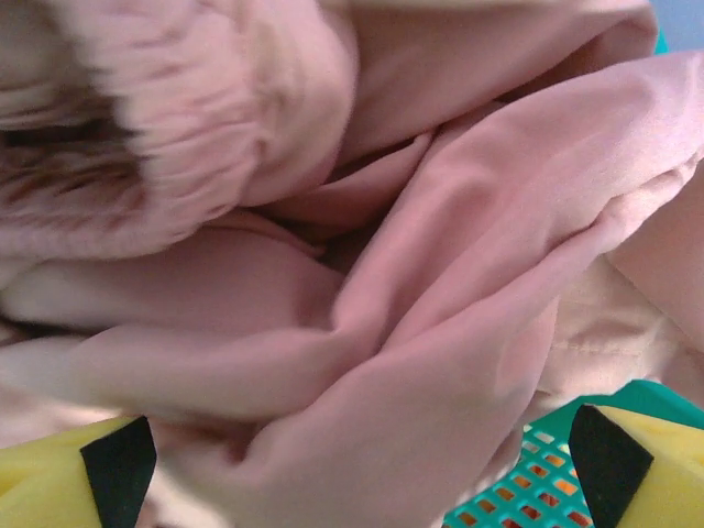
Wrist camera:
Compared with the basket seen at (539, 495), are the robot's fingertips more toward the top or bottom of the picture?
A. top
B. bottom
A
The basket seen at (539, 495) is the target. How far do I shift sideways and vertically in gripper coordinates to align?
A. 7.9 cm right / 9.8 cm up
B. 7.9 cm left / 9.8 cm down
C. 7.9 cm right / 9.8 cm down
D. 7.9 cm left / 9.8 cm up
C
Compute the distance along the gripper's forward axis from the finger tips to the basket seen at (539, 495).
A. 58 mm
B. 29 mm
A
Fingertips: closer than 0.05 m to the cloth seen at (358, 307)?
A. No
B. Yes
B
